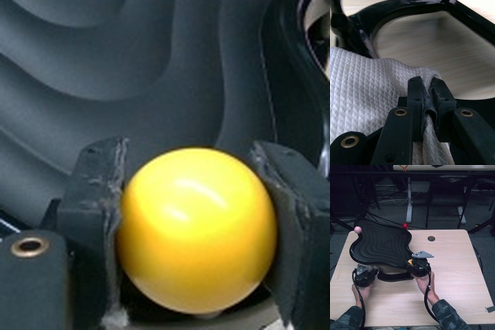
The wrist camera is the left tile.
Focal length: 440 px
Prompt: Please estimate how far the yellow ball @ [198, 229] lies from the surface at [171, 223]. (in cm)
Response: 0.5

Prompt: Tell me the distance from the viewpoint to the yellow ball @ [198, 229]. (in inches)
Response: 3.1

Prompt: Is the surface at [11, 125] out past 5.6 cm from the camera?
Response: Yes

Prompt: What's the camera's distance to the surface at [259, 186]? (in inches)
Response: 3.4

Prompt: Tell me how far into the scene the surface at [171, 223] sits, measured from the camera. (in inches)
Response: 3.1

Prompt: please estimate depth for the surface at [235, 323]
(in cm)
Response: 9.7

